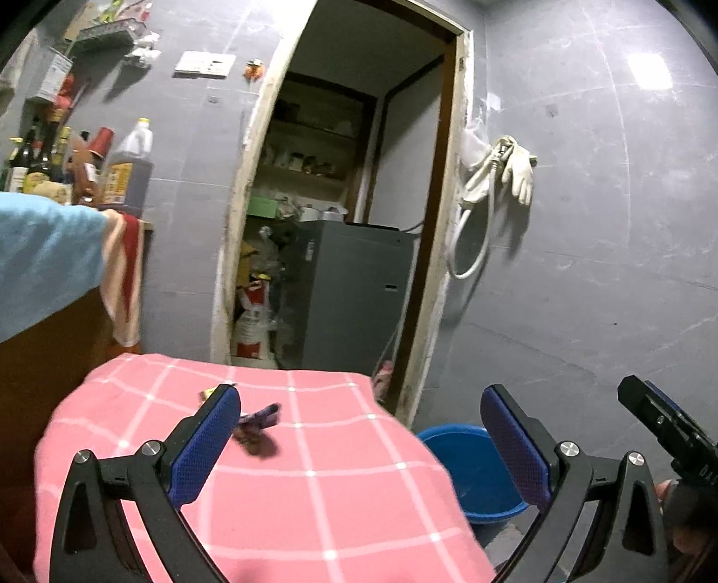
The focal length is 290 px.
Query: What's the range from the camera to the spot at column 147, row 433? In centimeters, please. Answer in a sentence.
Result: The depth of the spot at column 147, row 433 is 22.9 centimeters.
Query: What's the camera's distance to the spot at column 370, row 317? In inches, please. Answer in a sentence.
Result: The spot at column 370, row 317 sits 53.4 inches from the camera.
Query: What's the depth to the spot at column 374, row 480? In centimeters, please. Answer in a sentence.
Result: Measured from the camera, the spot at column 374, row 480 is 26.2 centimeters away.
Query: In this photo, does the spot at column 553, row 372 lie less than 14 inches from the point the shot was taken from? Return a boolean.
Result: False
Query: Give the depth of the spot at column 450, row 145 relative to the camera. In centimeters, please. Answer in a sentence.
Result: The spot at column 450, row 145 appears at a camera distance of 97.6 centimeters.
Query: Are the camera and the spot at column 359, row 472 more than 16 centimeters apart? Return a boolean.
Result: True
